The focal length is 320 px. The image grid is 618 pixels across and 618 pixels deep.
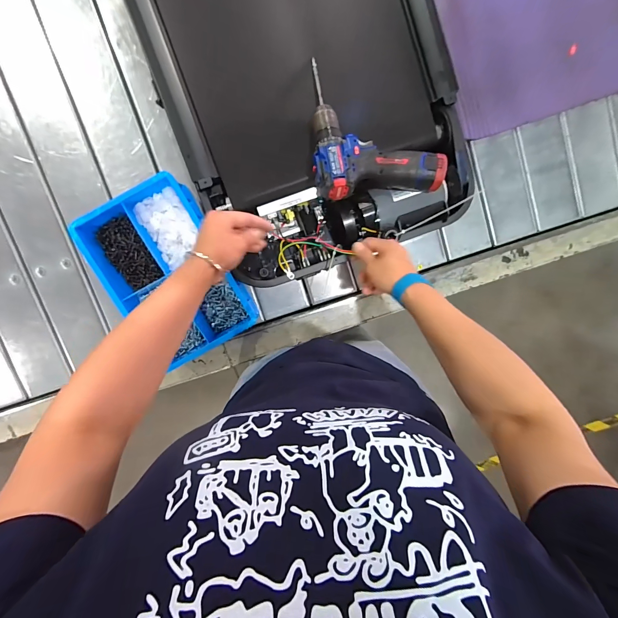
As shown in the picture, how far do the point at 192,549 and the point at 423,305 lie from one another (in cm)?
35.6

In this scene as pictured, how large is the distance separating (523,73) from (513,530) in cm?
76.1

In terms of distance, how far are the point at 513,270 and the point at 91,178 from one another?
2.826 ft

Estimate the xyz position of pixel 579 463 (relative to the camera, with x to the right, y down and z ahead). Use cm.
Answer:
(22.8, 13.1, 27.0)

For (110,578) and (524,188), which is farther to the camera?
(524,188)

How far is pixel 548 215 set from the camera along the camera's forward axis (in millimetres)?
672

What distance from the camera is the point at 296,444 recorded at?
0.217 meters

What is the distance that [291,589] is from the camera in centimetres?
15.7

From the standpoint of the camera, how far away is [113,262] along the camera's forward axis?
585mm

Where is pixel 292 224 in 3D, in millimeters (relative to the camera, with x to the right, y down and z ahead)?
(-31, -159, 600)

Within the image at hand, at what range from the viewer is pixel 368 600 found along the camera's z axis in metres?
0.154

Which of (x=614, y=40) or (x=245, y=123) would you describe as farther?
(x=614, y=40)

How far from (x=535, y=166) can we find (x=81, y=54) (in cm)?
88.2

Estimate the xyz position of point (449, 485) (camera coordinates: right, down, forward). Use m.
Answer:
(0.083, 0.104, 0.188)

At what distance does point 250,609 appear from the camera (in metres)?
0.151

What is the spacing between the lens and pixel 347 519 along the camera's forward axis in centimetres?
17.9

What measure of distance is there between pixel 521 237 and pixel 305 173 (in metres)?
0.478

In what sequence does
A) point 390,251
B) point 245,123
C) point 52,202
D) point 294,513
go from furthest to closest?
point 52,202 → point 245,123 → point 390,251 → point 294,513

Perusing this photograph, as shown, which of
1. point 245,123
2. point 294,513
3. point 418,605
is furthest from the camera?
point 245,123

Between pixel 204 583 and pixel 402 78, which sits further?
pixel 402 78

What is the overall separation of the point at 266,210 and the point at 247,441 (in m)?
0.410

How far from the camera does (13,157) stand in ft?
1.919

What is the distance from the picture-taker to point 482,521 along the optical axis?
0.175 metres
